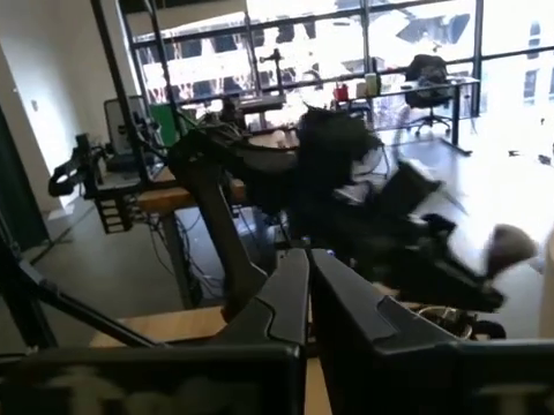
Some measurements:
depth reading for point (525, 225) (meters):
2.57
point (433, 153) depth estimate (meters):
4.34
point (193, 398) depth value (meters):
0.03
point (104, 175) distance from lens (meters):
1.88
measured depth of point (253, 289) (meters):
0.62
farther from lens, point (124, 225) or point (29, 326):
point (124, 225)
straight-line distance point (104, 175) to point (433, 153) (meters):
3.67
